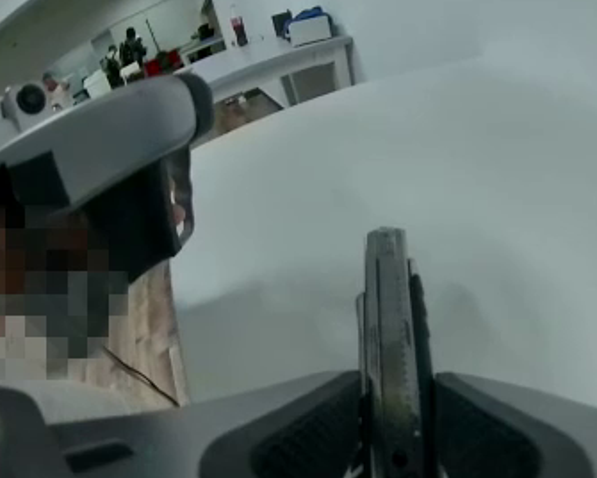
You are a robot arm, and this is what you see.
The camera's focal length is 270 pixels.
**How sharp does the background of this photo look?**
Somewhat blurry and low in detail

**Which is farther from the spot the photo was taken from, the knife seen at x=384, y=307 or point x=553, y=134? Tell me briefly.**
The more distant is point x=553, y=134.

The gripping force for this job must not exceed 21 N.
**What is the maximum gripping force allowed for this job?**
The gripping force may be at most 21 N.

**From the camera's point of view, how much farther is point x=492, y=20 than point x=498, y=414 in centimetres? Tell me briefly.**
Around 27cm, I think.

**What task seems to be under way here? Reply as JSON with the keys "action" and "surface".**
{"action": "holding a slim metallic tool in the gripper", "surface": "white tabletop"}

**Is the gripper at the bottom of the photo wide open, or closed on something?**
It is closed on a narrow, metallic-looking object.

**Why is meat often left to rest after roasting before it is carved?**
Resting helps the meat hold on to more of its juices when it is cut.

